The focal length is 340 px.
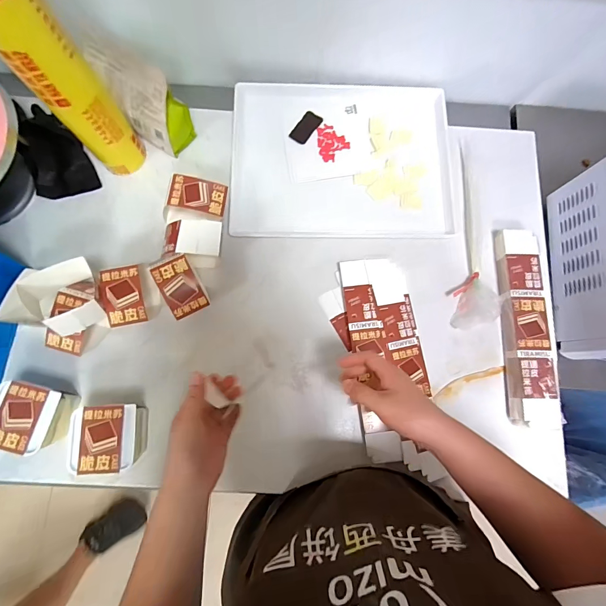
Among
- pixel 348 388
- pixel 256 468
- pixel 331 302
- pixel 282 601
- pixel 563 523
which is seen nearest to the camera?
pixel 282 601

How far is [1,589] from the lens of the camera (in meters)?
1.235

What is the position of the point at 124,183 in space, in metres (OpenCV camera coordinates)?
(-0.348, -0.233, 0.665)

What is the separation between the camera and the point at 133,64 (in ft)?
1.832

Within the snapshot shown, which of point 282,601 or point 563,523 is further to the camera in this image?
point 563,523

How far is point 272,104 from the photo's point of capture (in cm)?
69.7

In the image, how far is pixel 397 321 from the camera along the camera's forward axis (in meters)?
0.615

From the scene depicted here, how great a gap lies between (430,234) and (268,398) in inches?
17.09

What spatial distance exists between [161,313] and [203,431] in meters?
0.276

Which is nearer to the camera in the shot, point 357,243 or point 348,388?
point 348,388

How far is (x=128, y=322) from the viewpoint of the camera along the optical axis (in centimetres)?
54.8

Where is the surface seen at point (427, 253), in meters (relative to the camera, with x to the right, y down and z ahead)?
(0.239, -0.095, 0.656)

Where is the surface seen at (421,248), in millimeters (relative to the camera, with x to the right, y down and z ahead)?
(229, -105, 658)

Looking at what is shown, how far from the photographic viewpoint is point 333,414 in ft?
1.924

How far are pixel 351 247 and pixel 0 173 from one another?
598 mm

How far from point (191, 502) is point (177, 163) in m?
0.591

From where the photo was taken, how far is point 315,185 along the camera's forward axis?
0.669 m

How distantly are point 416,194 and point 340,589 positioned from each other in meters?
0.623

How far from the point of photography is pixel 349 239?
665mm

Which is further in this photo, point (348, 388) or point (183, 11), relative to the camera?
point (183, 11)

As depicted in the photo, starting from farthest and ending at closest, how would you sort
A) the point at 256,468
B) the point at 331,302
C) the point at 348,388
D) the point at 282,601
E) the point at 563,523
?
the point at 331,302, the point at 256,468, the point at 348,388, the point at 563,523, the point at 282,601

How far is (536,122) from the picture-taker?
0.776 meters

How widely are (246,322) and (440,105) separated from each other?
23.27 inches
